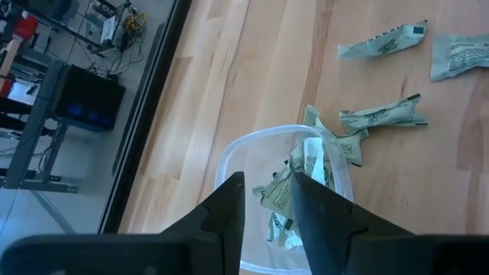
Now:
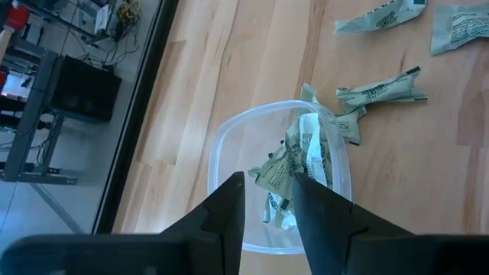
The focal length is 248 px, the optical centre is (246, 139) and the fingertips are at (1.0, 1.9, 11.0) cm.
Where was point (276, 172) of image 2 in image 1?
[280, 192]
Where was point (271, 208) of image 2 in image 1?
[275, 227]
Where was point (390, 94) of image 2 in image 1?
[392, 119]
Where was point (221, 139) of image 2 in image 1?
[227, 158]
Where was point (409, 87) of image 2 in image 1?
[410, 113]
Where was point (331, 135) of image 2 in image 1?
[333, 156]
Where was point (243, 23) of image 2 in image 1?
[249, 42]
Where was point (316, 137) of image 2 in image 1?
[320, 161]
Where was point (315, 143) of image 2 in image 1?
[319, 167]
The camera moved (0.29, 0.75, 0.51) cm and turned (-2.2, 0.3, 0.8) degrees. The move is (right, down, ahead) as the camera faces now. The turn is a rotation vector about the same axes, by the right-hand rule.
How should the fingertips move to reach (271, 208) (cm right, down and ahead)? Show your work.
Same point in image 1: (275, 227)
Lens distortion: small
Without the rotation = (275, 227) rotated by (2.2, -0.3, -0.8) degrees = (274, 216)
Parallax in y = 216 - 208 = 8 px, too small to triangulate
Estimated depth ~ 17.5 cm
Right of the camera = (x - centre x) * depth / focal length = (271 - 246) * 17.5 / 248 = 1.8 cm
Down from the camera = (y - centre y) * depth / focal length = (208 - 139) * 17.5 / 248 = 4.9 cm
Offset = (right, down, depth) - fingertips = (1.8, 4.9, 17.5) - (1.0, 1.9, 11.0) = (0.8, 3.0, 6.5) cm
Is that point where the fingertips would close? no
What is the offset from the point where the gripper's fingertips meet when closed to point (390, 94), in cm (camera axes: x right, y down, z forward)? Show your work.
Same point in image 1: (392, 119)
Lens distortion: small
Without the rotation = (392, 119) rotated by (2.2, -0.3, -0.8) degrees = (390, 107)
Parallax in y = 107 - 94 = 13 px
Pixels from centre = 107 - 139 = -32 px
Depth = (focal length * move down - pixels from centre * move ahead) / parallax = (248 * 0.75 - (-32) * 0.51) / 13 = (186 - (-16.32)) / 13 = 202.32 / 13 = 15.6 cm
Right of the camera = (x - centre x) * depth / focal length = (390 - 246) * 15.6 / 248 = 9.1 cm
Down from the camera = (y - centre y) * depth / focal length = (94 - 139) * 15.6 / 248 = -2.8 cm
Offset = (right, down, depth) - fingertips = (9.1, -2.8, 15.6) - (1.0, 1.9, 11.0) = (8.1, -4.7, 4.6) cm
Is that point where the fingertips would close? no
